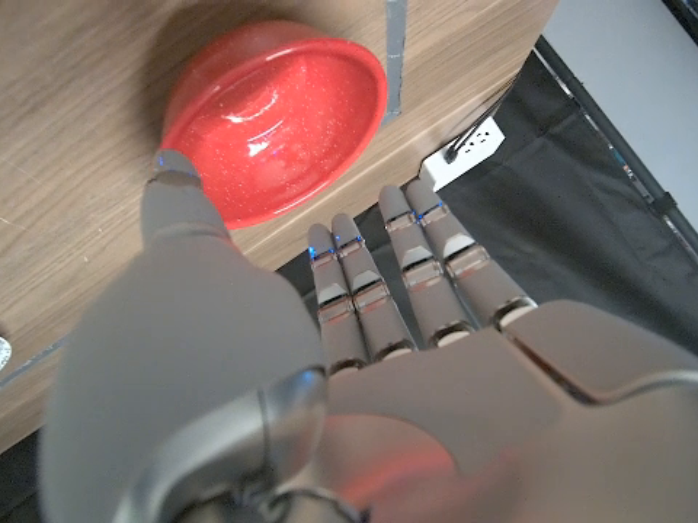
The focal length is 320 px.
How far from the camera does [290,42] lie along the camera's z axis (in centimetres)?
14.4

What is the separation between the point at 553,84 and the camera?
0.56m

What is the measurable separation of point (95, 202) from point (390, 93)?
0.26 meters

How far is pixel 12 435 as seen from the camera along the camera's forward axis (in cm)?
60.9

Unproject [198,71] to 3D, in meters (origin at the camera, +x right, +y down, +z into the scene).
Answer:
(-0.071, -0.082, 0.155)

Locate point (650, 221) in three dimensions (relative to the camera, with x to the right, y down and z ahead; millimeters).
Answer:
(502, -61, 531)

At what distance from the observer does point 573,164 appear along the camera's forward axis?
558mm

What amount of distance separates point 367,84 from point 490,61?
0.817ft

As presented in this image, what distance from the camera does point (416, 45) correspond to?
0.914ft

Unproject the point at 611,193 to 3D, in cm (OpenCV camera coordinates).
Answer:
(44.6, -10.5, 54.5)

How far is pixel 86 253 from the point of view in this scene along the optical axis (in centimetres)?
27.6

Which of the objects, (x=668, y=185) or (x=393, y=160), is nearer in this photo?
(x=393, y=160)

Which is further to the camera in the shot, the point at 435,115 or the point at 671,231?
the point at 671,231

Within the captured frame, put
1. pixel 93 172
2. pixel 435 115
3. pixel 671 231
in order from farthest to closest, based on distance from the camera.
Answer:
pixel 671 231, pixel 435 115, pixel 93 172

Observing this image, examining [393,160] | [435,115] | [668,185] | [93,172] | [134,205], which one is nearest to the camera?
[93,172]

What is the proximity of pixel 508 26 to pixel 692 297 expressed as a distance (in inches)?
20.35

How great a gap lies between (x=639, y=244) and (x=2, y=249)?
0.79 m

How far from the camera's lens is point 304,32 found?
0.15m

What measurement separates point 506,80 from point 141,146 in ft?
1.49

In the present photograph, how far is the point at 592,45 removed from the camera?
46.13 inches

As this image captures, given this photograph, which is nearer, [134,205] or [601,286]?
[134,205]

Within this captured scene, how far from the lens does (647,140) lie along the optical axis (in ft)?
3.71

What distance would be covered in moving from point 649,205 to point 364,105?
0.57 metres
